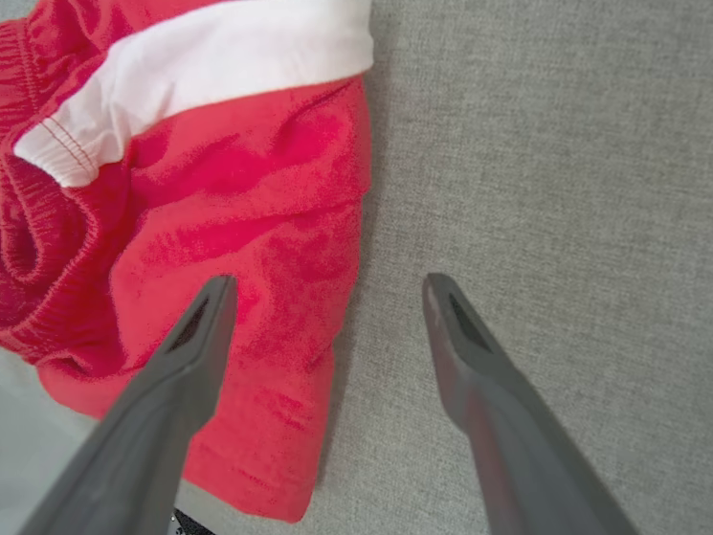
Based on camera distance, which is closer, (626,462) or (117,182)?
(626,462)

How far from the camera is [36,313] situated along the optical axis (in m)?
0.161

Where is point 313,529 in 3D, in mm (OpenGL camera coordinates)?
(-17, -102, -188)

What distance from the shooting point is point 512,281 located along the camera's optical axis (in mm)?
135

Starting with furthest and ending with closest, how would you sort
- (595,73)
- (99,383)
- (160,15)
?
1. (99,383)
2. (160,15)
3. (595,73)

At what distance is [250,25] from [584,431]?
14.4 centimetres

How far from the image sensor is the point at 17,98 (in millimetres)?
153

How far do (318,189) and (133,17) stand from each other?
87 millimetres

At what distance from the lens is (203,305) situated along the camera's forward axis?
9.2 cm

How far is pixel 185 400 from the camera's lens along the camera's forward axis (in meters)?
0.076

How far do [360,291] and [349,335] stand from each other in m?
0.016

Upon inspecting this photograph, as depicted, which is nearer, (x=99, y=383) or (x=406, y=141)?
(x=406, y=141)

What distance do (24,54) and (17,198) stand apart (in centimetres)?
5.2

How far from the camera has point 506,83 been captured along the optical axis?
0.426ft

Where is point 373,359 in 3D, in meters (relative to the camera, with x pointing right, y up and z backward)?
(0.005, -0.030, -0.159)

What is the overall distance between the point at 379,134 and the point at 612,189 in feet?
0.221

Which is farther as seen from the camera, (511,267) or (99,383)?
(99,383)

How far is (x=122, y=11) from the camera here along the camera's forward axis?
0.146 metres

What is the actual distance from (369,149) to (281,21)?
0.141 feet

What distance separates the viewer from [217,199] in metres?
0.141

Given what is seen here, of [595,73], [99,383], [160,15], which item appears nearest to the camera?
[595,73]

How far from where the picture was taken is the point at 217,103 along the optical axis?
13.5cm

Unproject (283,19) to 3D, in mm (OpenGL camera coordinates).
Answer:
(-19, 65, -118)
